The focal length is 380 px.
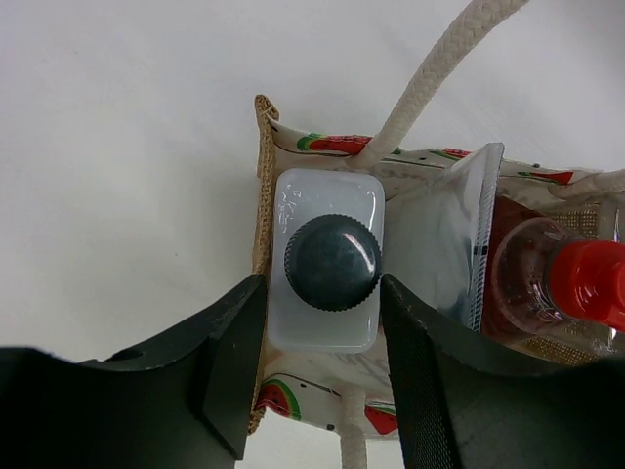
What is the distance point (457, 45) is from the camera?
10.7 cm

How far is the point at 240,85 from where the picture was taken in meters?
0.313

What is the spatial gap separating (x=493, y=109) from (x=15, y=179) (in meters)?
0.399

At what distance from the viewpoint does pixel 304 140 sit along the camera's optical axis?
0.543 ft

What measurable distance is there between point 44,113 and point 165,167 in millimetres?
101

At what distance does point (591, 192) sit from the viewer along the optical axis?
0.178 meters

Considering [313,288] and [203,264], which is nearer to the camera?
[313,288]

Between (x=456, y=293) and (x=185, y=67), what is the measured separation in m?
0.281

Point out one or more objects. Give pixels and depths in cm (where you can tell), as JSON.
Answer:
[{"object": "burlap wall", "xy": [262, 147]}, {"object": "white tube", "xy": [439, 254], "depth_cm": 15.3}]

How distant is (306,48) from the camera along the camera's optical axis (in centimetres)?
32.1

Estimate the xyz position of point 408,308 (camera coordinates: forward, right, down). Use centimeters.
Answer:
(10.7, 2.5, 2.0)

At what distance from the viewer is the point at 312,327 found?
0.506 ft

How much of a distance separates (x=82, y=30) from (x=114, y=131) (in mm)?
84

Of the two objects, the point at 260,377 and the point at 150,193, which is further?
the point at 150,193

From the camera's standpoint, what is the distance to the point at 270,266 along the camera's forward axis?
156 millimetres

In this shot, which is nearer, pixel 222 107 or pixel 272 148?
pixel 272 148

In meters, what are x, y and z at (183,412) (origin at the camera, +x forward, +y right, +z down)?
(0.065, -0.023, 0.031)

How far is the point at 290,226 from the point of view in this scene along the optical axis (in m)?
0.150
